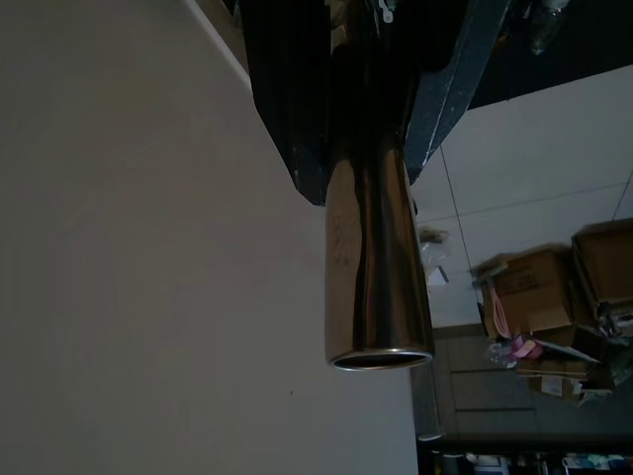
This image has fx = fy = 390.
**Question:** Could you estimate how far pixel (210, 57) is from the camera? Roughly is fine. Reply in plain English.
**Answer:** Relative to the camera, pixel (210, 57) sits at a depth of 69 cm.

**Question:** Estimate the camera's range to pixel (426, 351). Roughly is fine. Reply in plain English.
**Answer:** In this image, the depth of pixel (426, 351) is roughly 7 cm.

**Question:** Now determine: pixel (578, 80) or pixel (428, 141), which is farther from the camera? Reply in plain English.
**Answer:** Depth comparison of pixel (578, 80) and pixel (428, 141): the farther is pixel (578, 80).

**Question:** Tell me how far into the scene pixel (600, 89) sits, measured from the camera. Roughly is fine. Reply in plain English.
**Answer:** The depth of pixel (600, 89) is 86 cm.

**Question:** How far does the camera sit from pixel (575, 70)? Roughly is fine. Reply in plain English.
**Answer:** Pixel (575, 70) sits 79 cm from the camera.

